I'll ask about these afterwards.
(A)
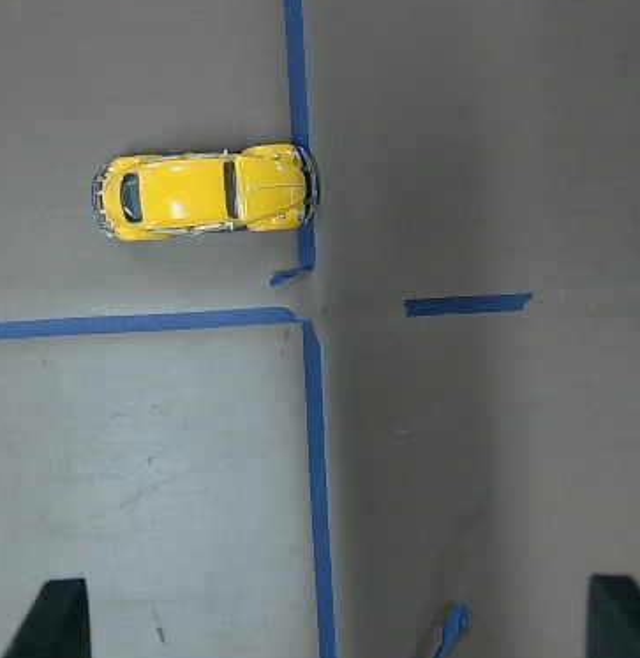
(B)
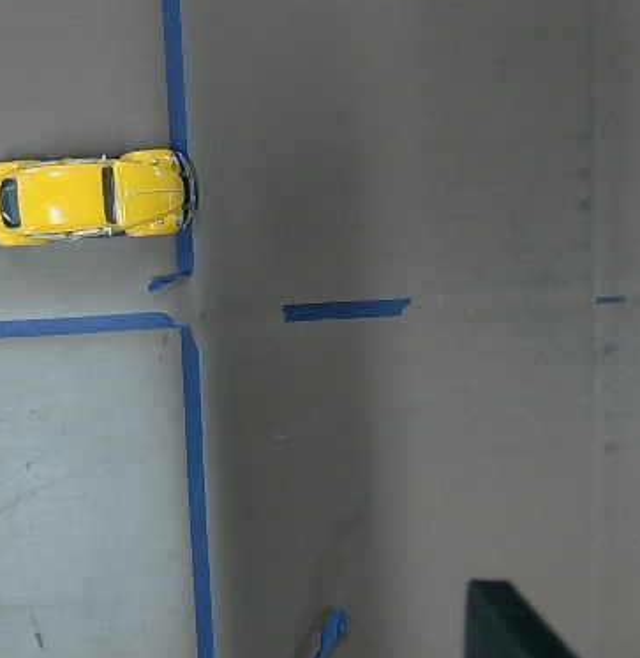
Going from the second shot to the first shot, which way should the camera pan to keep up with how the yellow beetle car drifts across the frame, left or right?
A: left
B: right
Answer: B
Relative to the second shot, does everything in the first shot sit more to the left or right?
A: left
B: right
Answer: B
